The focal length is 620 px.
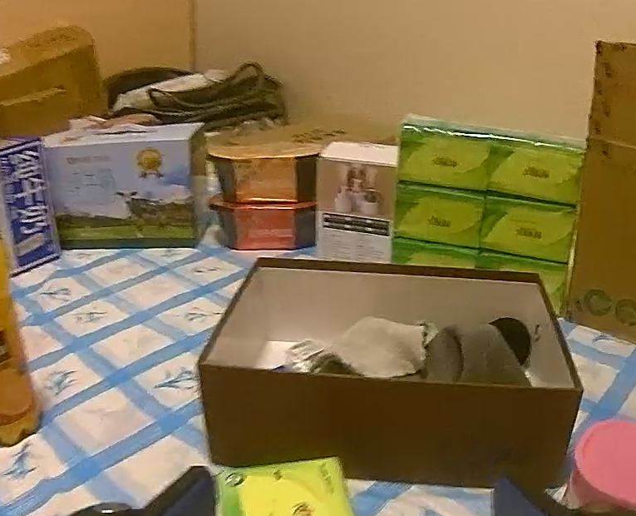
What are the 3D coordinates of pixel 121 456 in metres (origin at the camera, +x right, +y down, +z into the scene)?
(-0.203, 0.198, 0.590)

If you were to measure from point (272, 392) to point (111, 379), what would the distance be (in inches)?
11.23

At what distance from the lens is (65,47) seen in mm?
1558

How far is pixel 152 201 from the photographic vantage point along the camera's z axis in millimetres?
1078

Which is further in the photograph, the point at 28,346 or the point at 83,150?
the point at 83,150

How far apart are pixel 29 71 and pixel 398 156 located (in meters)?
1.12

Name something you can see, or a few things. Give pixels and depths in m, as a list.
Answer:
- pink-lidded tub [627, 475]: 0.372 m
- counter [106, 334]: 0.824 m
- pale cloth [385, 346]: 0.662 m
- grey cloth [477, 354]: 0.592 m
- brown box [389, 421]: 0.528 m

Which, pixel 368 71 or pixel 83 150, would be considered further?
pixel 368 71

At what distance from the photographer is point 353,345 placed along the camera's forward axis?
683mm

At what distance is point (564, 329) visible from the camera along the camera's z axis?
816mm

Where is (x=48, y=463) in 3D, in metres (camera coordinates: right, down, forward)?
(-0.282, 0.204, 0.576)

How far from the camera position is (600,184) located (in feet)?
2.48

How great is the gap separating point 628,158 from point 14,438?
80.4 cm

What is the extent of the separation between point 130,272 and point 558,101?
38.62 inches

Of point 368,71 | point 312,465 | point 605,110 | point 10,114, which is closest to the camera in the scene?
point 312,465

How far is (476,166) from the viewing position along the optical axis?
0.85 meters

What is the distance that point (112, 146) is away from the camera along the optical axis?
1042 millimetres

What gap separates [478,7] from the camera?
136.3cm
